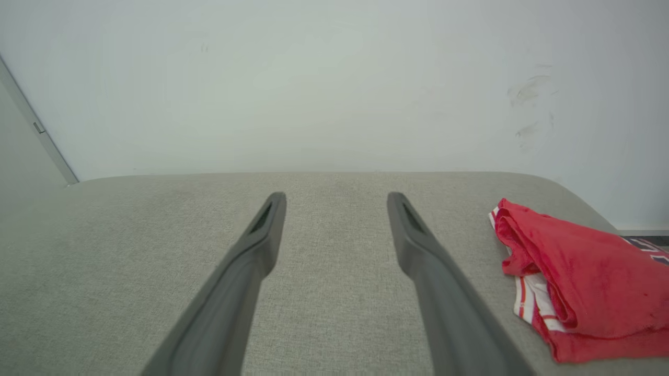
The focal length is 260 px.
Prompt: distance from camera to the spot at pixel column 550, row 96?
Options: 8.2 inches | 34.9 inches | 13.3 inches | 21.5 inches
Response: 21.5 inches

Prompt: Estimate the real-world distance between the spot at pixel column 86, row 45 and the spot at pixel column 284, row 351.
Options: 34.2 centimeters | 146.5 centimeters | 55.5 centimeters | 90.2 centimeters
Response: 90.2 centimeters

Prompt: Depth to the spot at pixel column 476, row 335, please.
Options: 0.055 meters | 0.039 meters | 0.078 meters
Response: 0.055 meters

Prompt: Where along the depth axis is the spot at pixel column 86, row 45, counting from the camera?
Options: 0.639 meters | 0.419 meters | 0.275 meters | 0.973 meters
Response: 0.639 meters

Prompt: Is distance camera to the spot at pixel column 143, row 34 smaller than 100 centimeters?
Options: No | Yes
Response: Yes

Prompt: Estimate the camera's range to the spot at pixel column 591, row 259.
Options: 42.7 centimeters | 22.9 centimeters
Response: 22.9 centimeters

